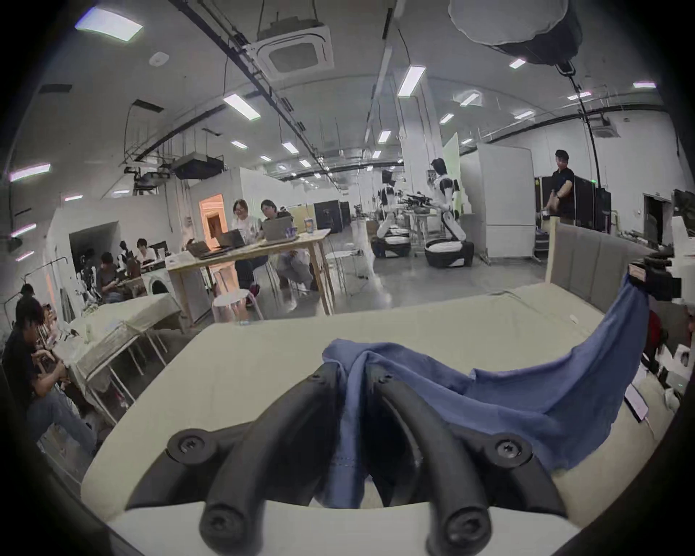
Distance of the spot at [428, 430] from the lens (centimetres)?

It's 5.9 centimetres away.

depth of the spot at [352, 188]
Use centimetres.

Approximately 775.7 centimetres.

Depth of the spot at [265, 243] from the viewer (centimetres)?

Maybe 175.0 centimetres.

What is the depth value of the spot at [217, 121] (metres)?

4.610 metres from the camera.

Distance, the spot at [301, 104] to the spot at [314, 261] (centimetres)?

They're about 667.4 centimetres apart.

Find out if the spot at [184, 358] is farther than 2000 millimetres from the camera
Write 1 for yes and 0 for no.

0

